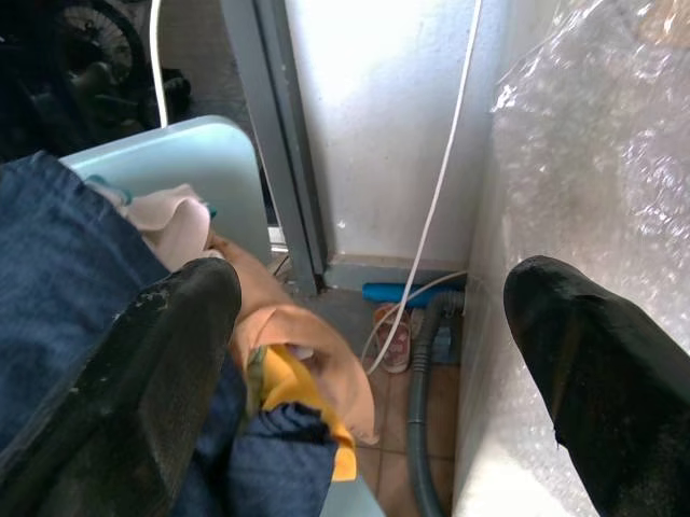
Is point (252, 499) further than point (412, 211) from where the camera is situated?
No

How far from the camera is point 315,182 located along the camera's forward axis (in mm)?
860

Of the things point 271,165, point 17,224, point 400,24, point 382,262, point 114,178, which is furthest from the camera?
point 382,262

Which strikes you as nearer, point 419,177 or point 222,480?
point 222,480

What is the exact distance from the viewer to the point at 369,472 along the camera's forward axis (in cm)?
81.8

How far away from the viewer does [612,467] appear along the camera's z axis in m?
0.068

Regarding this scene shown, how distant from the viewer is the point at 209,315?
8.6 cm

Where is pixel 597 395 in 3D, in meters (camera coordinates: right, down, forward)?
(0.040, 0.022, 0.070)

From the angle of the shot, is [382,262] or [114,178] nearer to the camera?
[114,178]

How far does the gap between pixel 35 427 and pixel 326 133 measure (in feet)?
2.566

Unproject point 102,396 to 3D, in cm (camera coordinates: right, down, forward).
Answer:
(-3.2, 1.8, 5.7)

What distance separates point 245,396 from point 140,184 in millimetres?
229

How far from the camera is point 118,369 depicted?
0.197 feet

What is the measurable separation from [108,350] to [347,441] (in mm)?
198

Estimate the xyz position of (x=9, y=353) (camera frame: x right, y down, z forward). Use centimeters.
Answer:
(-12.8, 3.6, 16.3)

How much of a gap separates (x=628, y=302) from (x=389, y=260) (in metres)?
0.889

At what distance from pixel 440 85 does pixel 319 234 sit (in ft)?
1.218

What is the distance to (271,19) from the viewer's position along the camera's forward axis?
2.067ft

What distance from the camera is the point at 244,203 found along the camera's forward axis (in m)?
0.429

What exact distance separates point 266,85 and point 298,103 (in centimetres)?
6.2

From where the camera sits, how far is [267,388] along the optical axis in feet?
0.814

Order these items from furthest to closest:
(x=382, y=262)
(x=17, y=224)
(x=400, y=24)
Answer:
(x=382, y=262) → (x=400, y=24) → (x=17, y=224)

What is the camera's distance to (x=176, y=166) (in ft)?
1.261
